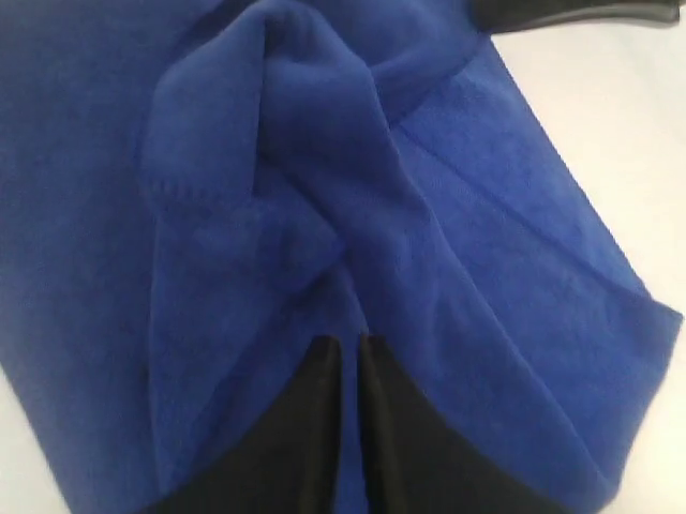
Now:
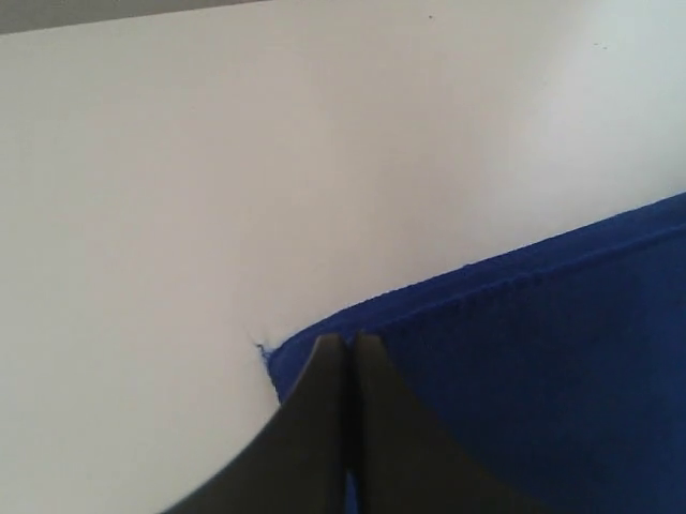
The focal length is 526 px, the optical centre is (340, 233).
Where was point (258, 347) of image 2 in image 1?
out of view
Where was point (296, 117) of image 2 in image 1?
out of view
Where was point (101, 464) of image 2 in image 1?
out of view
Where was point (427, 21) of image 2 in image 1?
out of view
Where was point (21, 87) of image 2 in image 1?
out of view
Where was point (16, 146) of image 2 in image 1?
out of view
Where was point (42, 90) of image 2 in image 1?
out of view
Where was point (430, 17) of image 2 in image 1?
out of view
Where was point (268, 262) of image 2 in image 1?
out of view
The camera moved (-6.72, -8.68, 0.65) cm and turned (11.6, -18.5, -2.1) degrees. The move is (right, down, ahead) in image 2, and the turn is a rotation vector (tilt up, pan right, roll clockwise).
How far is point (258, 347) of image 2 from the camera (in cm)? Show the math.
Same point in image 1: out of view, so can't triangulate
Estimated depth ≈ 26.1 cm
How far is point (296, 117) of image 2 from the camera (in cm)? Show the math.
Same point in image 1: out of view, so can't triangulate
Estimated depth ≈ 33.4 cm
